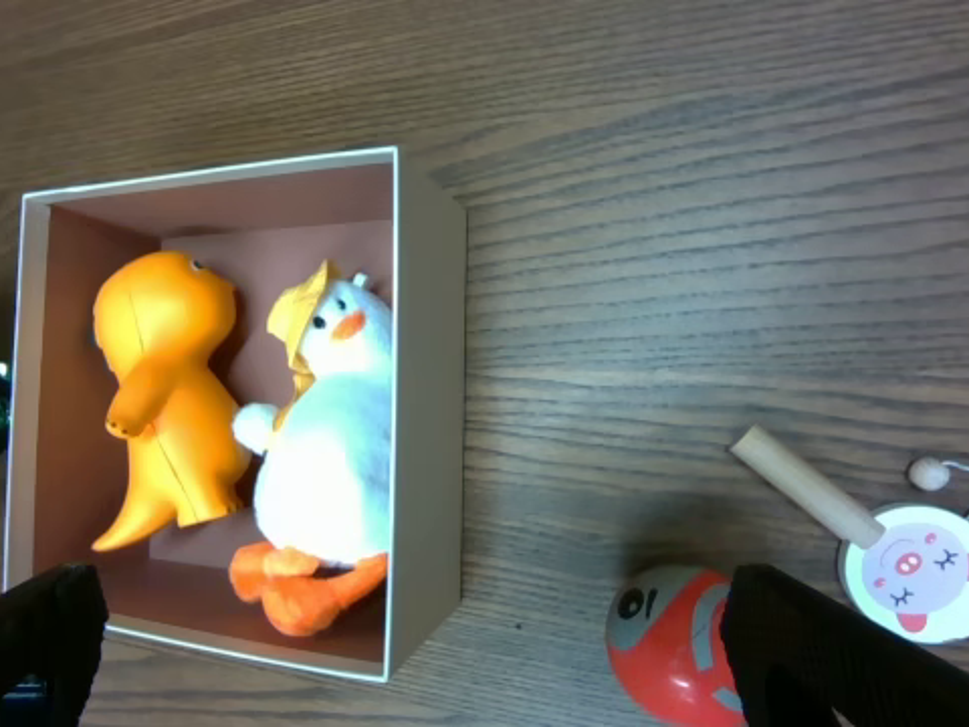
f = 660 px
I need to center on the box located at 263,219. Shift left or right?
left
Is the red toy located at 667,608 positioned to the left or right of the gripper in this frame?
right
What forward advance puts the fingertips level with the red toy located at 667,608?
approximately 4.1 in
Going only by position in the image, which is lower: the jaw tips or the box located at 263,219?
the jaw tips
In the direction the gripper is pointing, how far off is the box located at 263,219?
approximately 10.4 in
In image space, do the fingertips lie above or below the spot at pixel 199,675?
above
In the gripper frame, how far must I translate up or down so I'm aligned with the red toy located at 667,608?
4.1 in down
